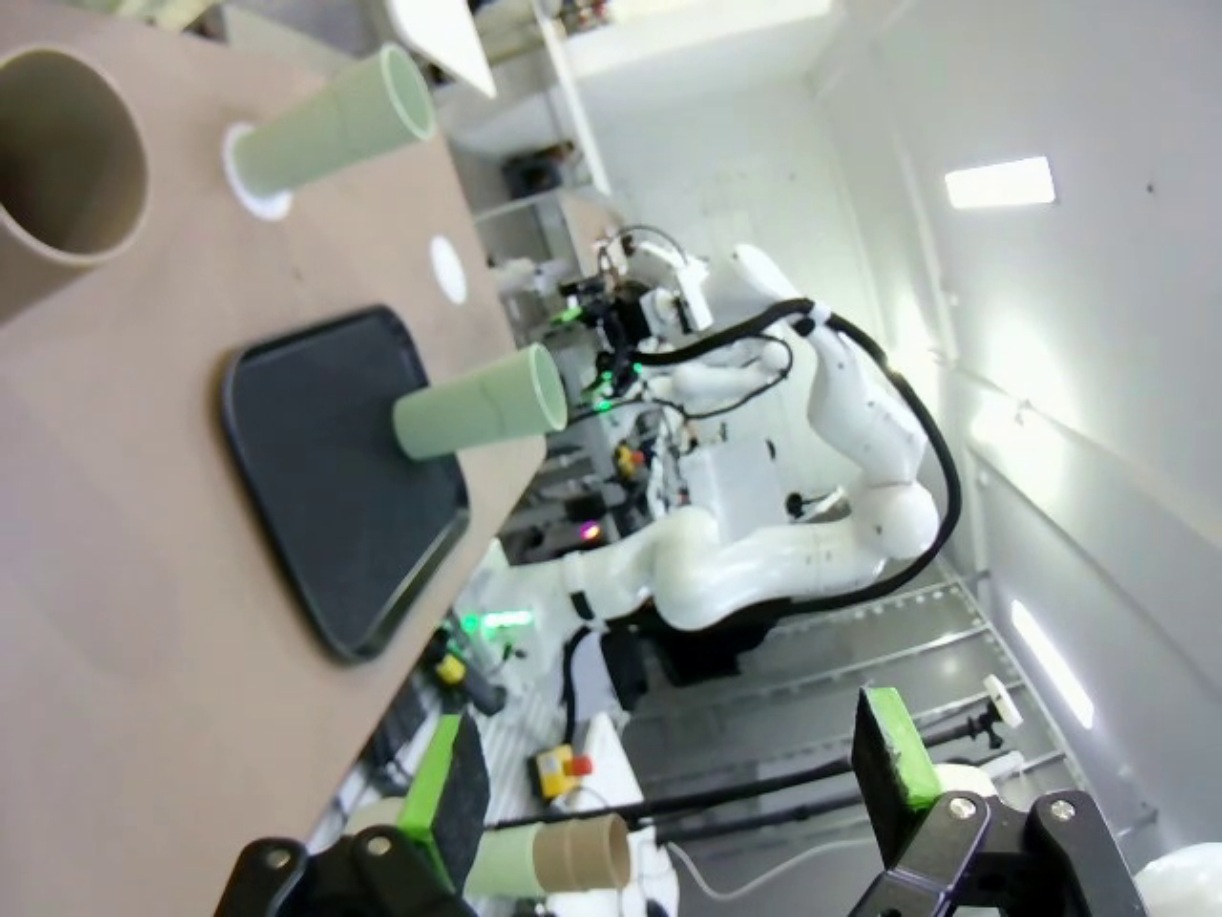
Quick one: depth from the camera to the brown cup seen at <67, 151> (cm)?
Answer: 19.0cm
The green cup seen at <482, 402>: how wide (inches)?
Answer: 2.8in
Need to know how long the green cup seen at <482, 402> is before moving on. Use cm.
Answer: 17.6cm
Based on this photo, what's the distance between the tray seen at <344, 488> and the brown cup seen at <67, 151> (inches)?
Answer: 15.9in
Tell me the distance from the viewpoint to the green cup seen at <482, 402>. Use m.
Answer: 0.650m
